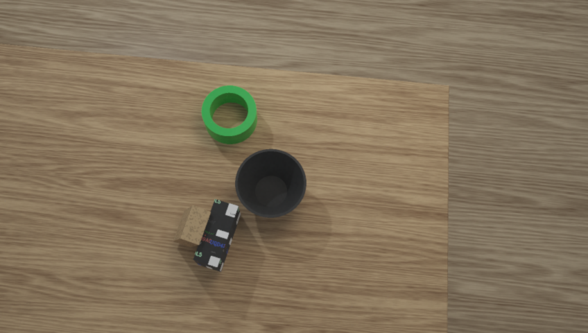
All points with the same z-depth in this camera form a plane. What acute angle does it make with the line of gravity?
73 degrees
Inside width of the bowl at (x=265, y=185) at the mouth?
4.9 inches
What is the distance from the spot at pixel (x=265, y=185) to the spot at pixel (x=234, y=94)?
7.6 inches
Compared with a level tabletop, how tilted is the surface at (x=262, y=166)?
60 degrees
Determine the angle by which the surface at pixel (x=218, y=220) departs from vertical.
90 degrees
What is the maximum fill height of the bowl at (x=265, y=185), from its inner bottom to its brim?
2.5 inches
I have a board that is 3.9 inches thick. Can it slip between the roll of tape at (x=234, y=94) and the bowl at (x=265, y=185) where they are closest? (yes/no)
No
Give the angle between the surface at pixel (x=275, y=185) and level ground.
0 degrees
